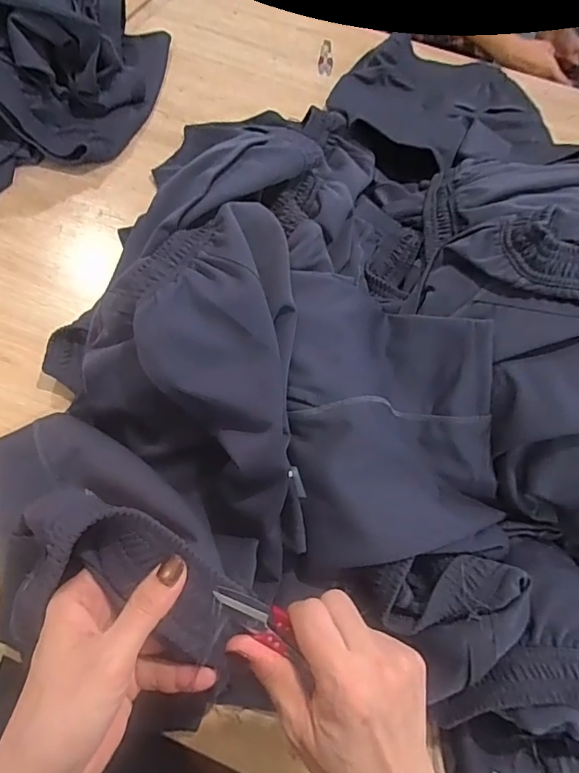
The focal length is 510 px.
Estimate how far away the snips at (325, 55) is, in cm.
92.8
